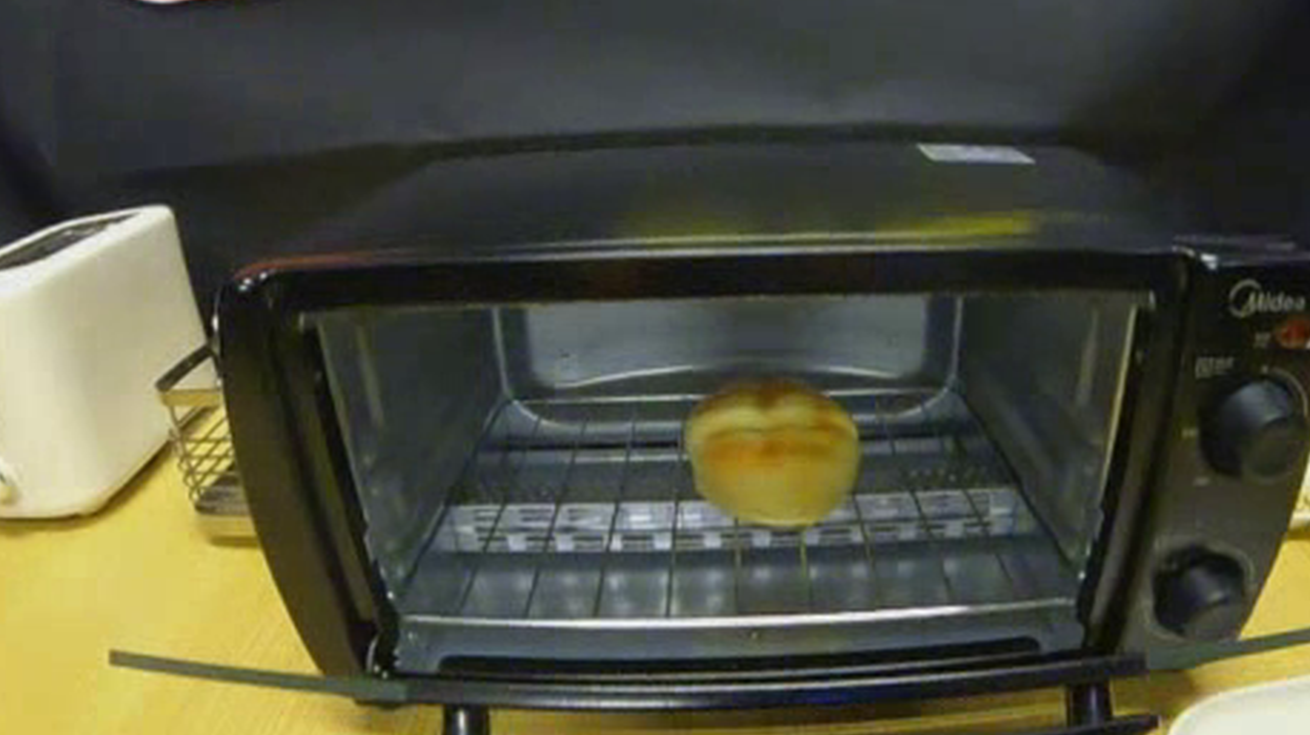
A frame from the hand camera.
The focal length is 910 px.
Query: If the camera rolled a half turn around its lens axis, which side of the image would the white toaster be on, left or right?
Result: Right.
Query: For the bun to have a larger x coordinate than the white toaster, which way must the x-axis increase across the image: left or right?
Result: Right.
